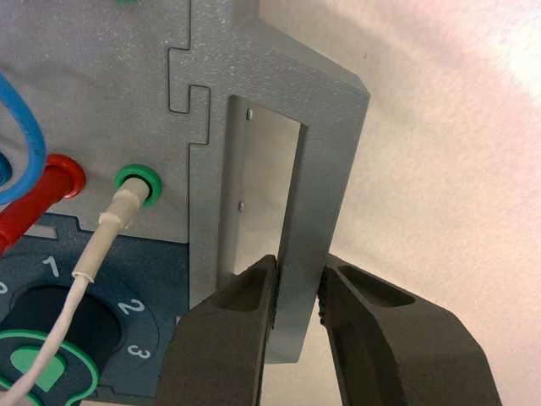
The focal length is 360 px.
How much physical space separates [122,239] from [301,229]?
62mm

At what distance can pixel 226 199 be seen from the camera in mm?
118

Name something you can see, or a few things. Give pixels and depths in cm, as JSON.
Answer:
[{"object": "grey handle", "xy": [327, 169], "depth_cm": 10.3}]

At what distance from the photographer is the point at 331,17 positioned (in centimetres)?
17.3

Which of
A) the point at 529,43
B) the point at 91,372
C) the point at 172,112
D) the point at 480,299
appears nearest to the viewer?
the point at 172,112

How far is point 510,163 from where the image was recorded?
0.691 feet

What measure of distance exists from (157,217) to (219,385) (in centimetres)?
6.5

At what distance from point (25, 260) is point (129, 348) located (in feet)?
0.18

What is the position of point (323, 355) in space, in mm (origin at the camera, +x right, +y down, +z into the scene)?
(45, 131, 308)

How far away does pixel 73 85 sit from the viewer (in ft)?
0.32

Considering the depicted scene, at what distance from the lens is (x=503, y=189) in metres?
0.22

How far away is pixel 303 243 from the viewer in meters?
0.12

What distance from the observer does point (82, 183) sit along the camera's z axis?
0.11 m

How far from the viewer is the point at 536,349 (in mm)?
301

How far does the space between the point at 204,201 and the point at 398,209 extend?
15.6 cm

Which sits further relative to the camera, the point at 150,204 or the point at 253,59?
the point at 150,204

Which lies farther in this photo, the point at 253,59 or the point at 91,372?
the point at 91,372

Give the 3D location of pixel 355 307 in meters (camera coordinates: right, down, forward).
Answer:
(0.022, 0.026, 0.091)
